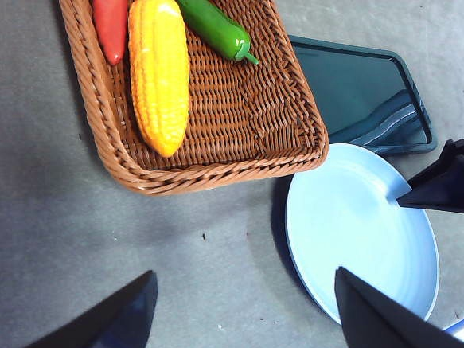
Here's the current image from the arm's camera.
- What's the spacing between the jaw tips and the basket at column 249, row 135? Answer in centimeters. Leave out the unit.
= 24.4
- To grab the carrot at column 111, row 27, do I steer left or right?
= left
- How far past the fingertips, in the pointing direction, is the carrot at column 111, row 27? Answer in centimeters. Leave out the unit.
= 21.3
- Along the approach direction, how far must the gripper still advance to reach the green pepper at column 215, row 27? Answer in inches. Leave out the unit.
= 10.6
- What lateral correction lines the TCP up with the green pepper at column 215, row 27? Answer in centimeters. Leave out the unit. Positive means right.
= -3.1
